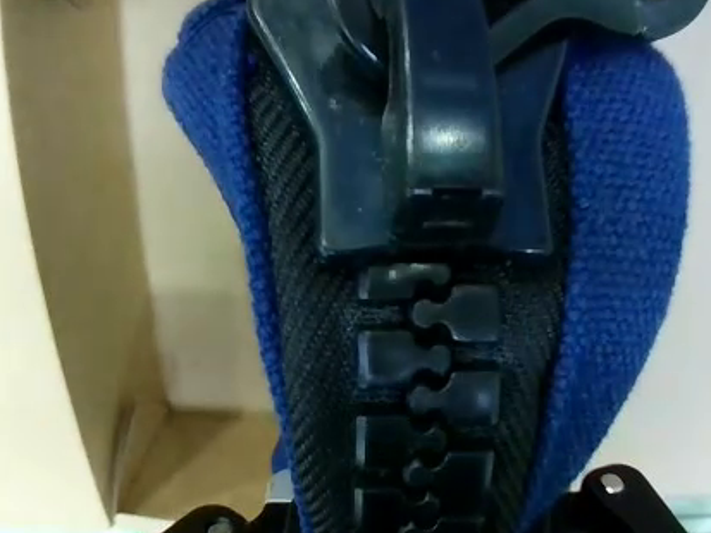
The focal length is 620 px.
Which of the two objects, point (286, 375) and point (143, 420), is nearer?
point (286, 375)

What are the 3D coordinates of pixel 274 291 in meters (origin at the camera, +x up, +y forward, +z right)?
(-0.002, 0.062, -0.008)

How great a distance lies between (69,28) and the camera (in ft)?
0.628

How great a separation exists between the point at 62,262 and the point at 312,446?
0.549 feet

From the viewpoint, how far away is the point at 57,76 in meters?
0.187

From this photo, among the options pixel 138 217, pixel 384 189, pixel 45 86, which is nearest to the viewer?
pixel 384 189

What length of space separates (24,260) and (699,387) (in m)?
0.313

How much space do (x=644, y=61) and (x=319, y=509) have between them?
0.203ft

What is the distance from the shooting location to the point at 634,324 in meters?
0.062

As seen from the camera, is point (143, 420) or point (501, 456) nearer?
point (501, 456)

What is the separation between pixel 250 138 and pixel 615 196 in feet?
0.122

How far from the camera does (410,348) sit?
2.29 inches

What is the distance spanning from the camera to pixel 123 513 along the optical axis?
0.228m

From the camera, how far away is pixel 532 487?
2.64 inches

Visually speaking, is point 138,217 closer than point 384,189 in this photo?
No

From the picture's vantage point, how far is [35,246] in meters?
0.181

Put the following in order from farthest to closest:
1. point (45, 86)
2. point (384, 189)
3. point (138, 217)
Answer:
point (138, 217), point (45, 86), point (384, 189)

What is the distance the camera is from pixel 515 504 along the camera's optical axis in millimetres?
67

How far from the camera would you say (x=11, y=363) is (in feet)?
0.644

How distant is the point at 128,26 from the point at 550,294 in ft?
0.737

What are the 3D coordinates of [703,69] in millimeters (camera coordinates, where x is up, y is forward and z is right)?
(83, 225, 146)

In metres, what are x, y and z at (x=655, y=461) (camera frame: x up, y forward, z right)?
(-0.108, 0.311, 0.168)

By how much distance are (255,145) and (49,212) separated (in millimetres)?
159
